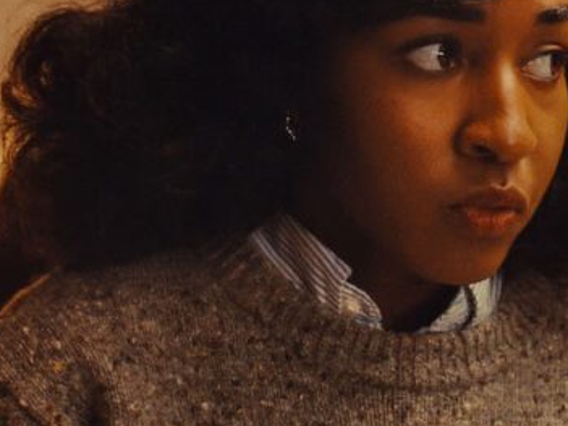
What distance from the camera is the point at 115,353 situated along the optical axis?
41.5 inches

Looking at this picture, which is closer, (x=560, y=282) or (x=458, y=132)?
(x=458, y=132)

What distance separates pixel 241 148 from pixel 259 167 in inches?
0.6

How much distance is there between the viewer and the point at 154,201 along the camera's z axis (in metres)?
1.11

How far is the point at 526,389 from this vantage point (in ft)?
3.75

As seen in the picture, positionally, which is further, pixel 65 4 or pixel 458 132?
pixel 65 4

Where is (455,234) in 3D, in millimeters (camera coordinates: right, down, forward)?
(96, 12, 1010)

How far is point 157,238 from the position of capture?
3.69 feet

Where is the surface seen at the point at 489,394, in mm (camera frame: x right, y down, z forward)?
(128, 113, 1125)

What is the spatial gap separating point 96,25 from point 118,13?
20 mm

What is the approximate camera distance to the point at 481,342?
1134 millimetres

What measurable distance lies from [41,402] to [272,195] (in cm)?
20

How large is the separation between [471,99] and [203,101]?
0.60 ft

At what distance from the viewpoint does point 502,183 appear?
3.27 ft

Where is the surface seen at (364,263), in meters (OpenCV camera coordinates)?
(0.05, 0.03, 1.10)

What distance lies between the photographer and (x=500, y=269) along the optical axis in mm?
1209

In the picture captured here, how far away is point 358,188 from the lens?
3.40ft

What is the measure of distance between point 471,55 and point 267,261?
19 cm

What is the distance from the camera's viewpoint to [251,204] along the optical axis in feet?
3.66

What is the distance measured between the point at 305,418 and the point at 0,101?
0.91 feet
